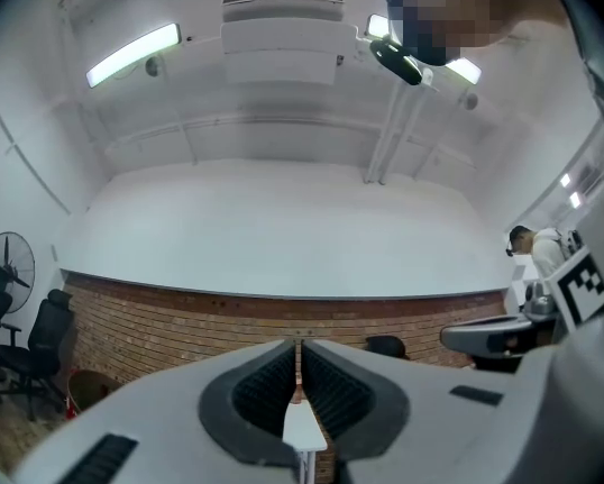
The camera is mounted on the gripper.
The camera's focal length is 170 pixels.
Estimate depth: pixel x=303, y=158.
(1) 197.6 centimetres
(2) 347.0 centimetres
(1)
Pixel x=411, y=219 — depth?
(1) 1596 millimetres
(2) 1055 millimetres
(1)
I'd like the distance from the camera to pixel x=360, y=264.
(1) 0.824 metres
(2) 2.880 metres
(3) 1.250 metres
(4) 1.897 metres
(3)
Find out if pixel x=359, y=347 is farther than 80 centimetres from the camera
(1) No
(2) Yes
(2)
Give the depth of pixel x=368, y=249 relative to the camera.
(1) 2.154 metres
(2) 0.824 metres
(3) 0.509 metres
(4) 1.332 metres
(4)
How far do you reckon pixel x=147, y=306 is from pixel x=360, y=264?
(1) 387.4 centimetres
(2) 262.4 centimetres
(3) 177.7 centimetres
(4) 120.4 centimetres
(3)
